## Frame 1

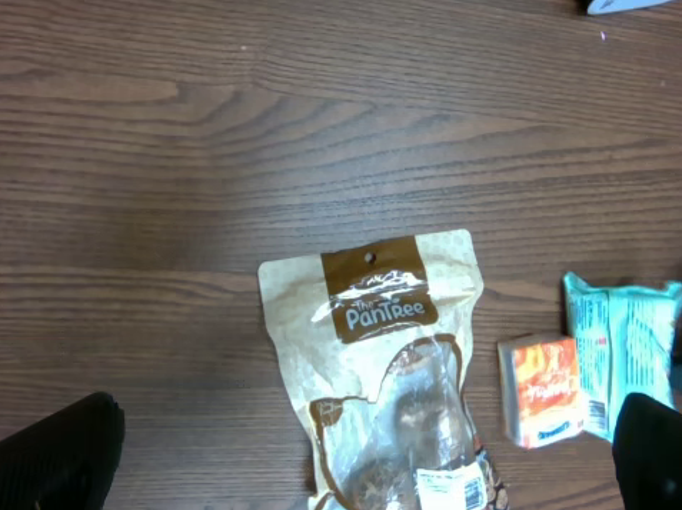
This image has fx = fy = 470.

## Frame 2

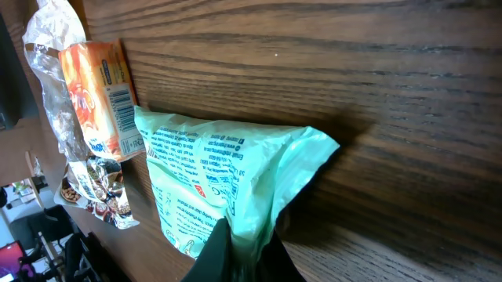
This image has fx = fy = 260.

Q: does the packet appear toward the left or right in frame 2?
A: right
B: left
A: B
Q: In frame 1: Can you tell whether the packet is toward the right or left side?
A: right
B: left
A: A
